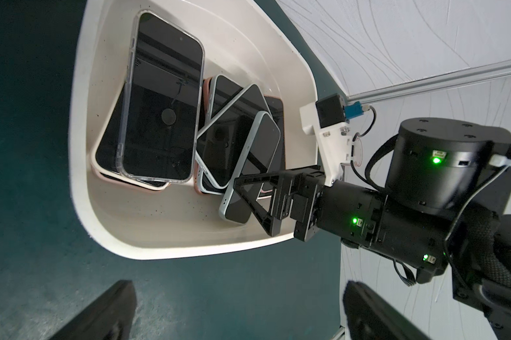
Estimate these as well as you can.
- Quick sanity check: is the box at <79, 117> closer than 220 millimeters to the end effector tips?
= yes
